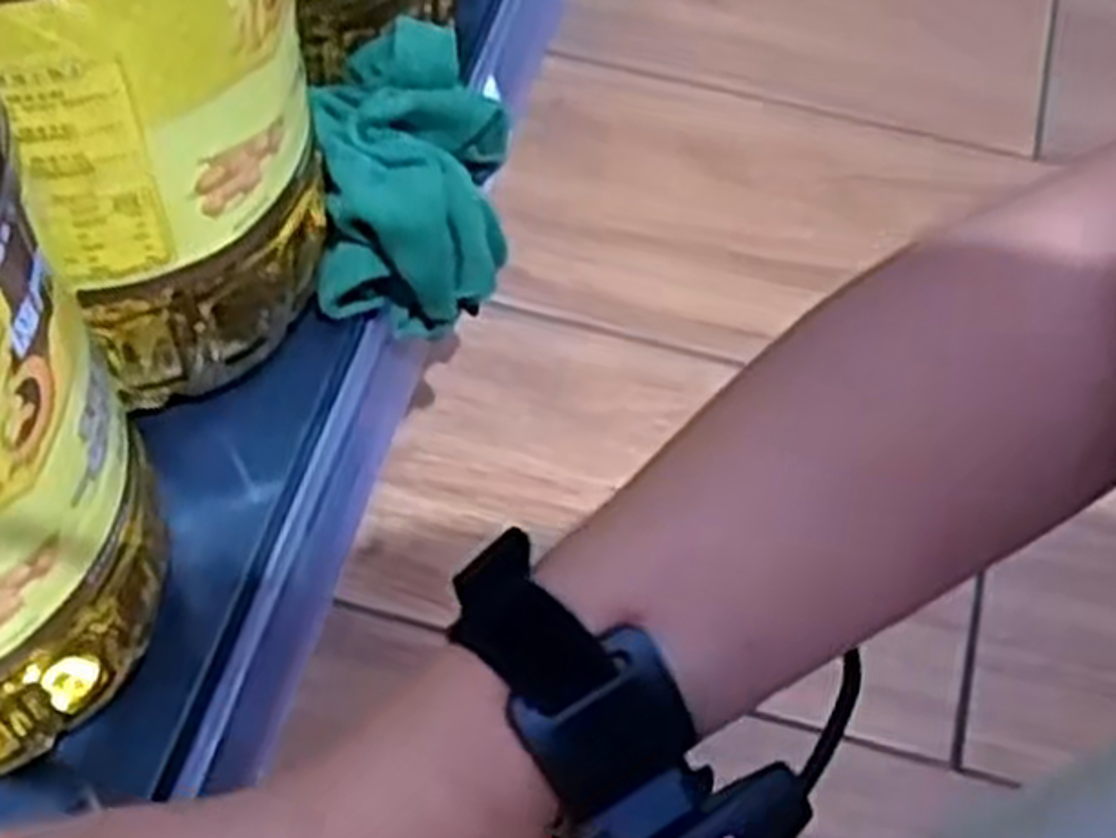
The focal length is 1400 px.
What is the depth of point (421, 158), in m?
0.554
